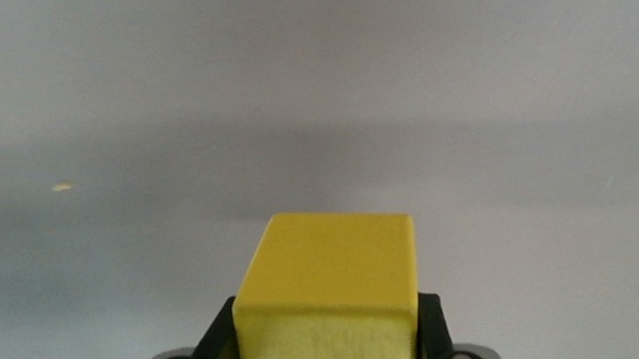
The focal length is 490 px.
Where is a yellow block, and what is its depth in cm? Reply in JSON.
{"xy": [326, 304], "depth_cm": 12.6}
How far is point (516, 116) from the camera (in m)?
0.248
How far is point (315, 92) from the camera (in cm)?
24.9
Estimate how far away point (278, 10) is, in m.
0.231
